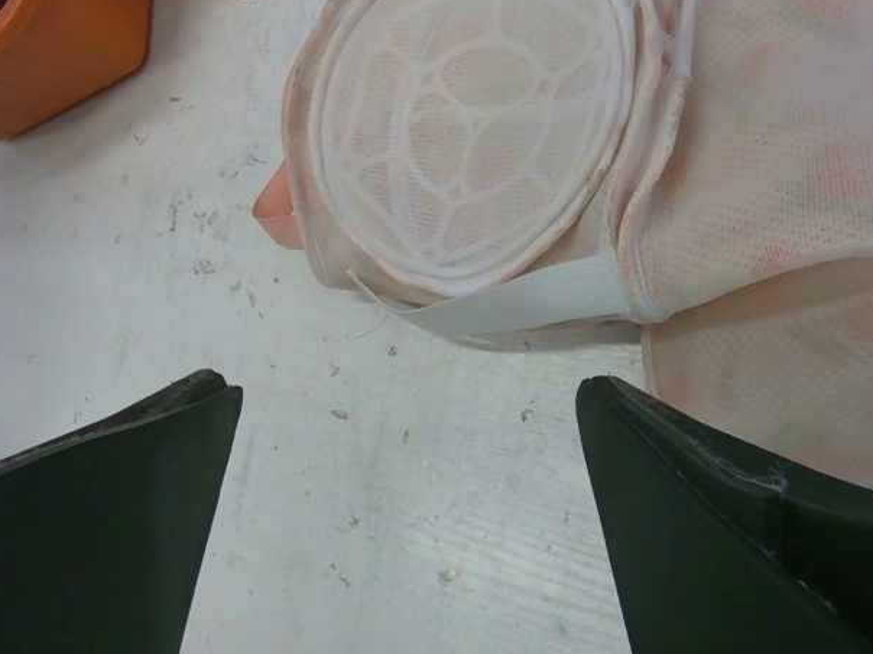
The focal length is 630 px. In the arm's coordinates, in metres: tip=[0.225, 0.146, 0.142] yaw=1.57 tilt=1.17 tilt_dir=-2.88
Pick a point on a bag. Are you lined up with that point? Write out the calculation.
Bag: pixel (724, 169)
Going straight down, the gripper lands at: (579, 411)
Offset right in the image: about 0.068 m
Offset up in the image: about 0.074 m
Image right, in the arm's axes = (cos(yaw), sin(yaw)) = (cos(1.57), sin(1.57)) = (0.001, 1.000)
Image up, in the arm's axes = (-sin(yaw), cos(yaw)) = (-1.000, 0.001)
Move = offset right * image right + offset up * image up = 0.068 * (0.001, 1.000) + 0.074 * (-1.000, 0.001) = (-0.074, 0.068) m
New position = tip + move = (0.225, 0.146) + (-0.074, 0.068) = (0.151, 0.214) m
Length of the move = sqrt((-0.074)^2 + 0.068^2) = 0.100 m
Lined up (within 0.02 m)? 0.100 >= 0.02, so no
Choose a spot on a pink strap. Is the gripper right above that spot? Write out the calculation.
Pink strap: pixel (273, 205)
Going straight down, the gripper lands at: (579, 411)
Offset right in the image: about -0.159 m
Offset up in the image: about 0.117 m
Image right, in the arm's axes = (cos(yaw), sin(yaw)) = (cos(1.57), sin(1.57)) = (0.001, 1.000)
Image up, in the arm's axes = (-sin(yaw), cos(yaw)) = (-1.000, 0.001)
Move = offset right * image right + offset up * image up = -0.159 * (0.001, 1.000) + 0.117 * (-1.000, 0.001) = (-0.117, -0.159) m
New position = tip + move = (0.225, 0.146) + (-0.117, -0.159) = (0.108, -0.013) m
Length of the move = sqrt((-0.117)^2 + (-0.159)^2) = 0.197 m
Lined up (within 0.02 m)? 0.197 >= 0.02, so no
